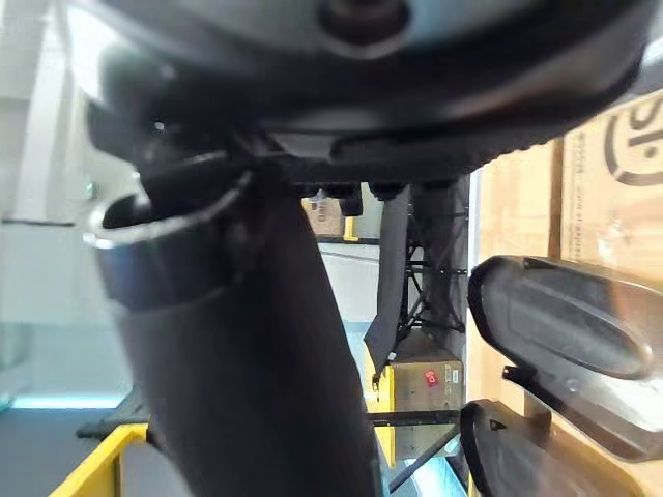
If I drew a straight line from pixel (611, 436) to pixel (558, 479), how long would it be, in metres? I get 0.08 metres.
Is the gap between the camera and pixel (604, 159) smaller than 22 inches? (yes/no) yes
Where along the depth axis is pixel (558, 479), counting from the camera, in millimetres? 283 millimetres, roughly.
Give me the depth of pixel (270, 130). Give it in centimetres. I'd estimate 6 centimetres.
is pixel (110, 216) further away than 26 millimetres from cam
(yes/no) yes
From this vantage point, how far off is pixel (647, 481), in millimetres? The depth is 229 millimetres.
